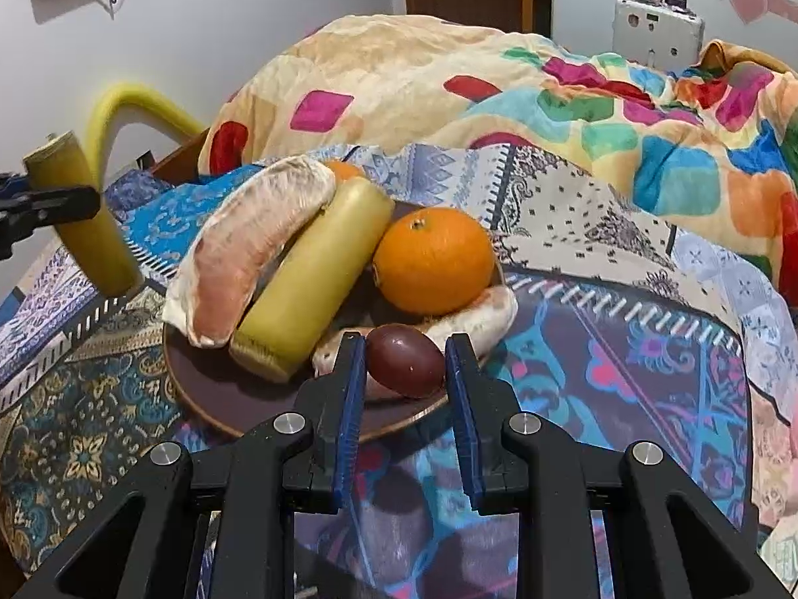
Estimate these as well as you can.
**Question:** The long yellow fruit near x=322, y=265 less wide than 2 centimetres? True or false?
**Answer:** false

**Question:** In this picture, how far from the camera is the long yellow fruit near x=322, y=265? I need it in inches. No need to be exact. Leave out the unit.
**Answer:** 7

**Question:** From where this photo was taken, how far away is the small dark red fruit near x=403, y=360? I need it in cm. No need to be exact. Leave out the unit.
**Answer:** 11

